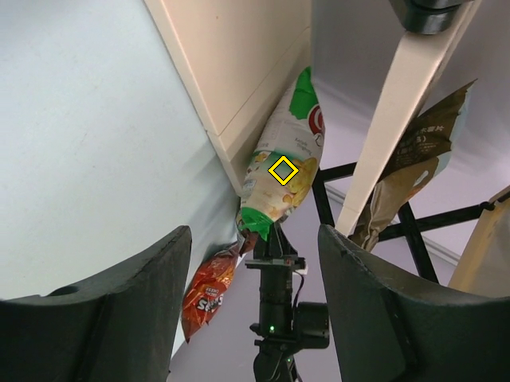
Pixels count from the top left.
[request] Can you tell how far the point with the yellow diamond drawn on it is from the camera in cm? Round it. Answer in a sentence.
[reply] The range from the camera to the point with the yellow diamond drawn on it is 47 centimeters.
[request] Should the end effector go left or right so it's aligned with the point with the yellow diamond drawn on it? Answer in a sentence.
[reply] To grasp the point with the yellow diamond drawn on it, the jaws have to slide right.
